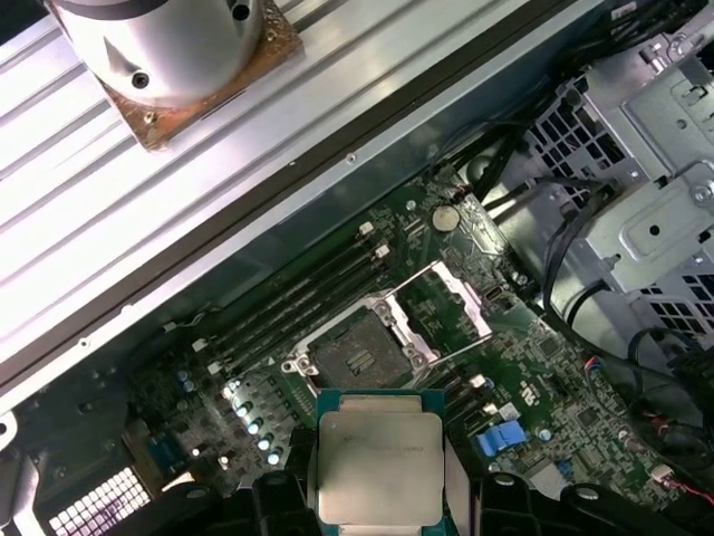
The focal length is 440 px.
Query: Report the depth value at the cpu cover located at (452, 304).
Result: I'd say 0.332m.
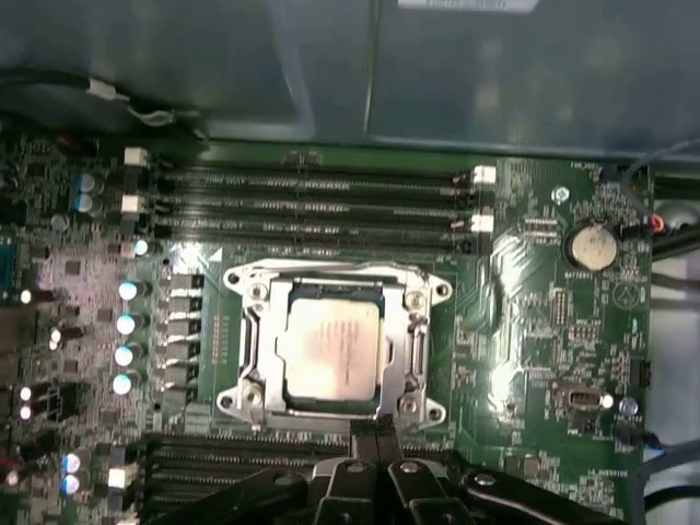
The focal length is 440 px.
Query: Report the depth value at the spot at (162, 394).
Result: I'd say 0.194m.
